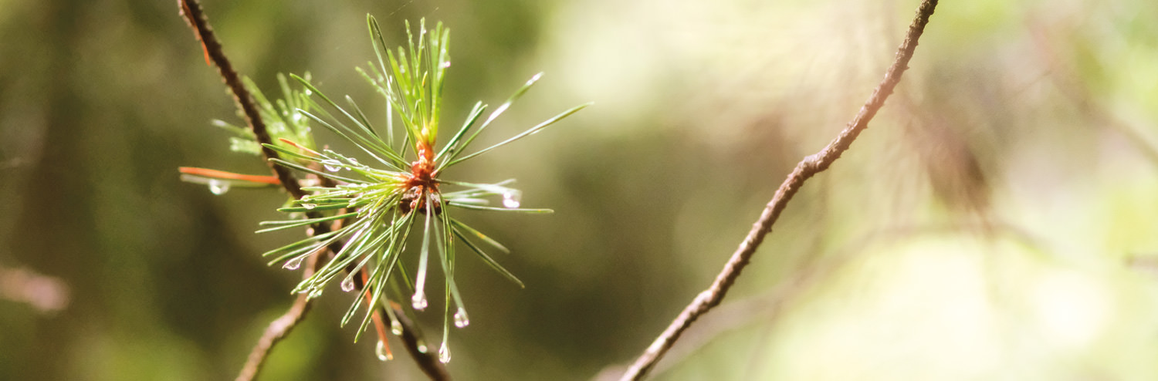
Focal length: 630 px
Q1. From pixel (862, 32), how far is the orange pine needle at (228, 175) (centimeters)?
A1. 17 cm.

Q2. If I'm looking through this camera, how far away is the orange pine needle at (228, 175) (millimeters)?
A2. 133 mm.

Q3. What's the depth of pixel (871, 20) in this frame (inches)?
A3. 7 in.

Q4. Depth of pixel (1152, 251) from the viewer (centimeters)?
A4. 18 cm.

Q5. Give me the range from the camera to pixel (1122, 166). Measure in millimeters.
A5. 187 mm.

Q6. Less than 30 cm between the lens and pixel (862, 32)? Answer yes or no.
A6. Yes.

